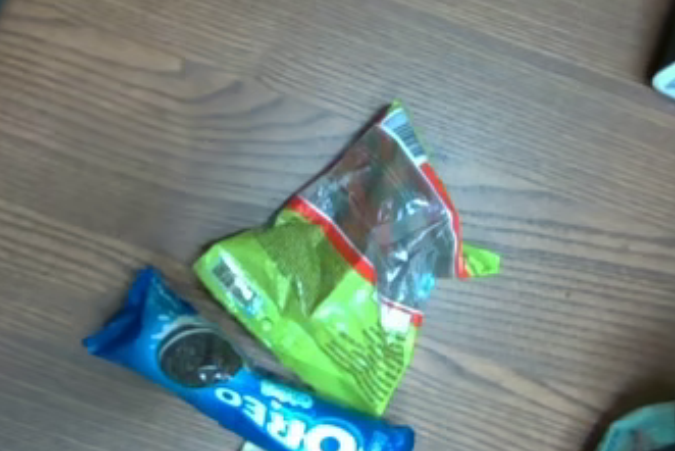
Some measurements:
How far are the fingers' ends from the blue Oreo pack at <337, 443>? 0.313 m.
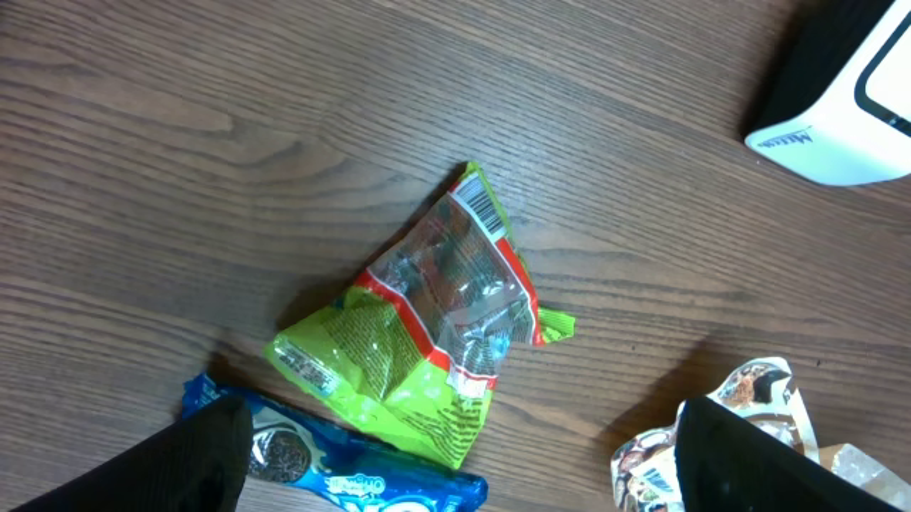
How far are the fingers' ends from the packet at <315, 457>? 0.203 m.
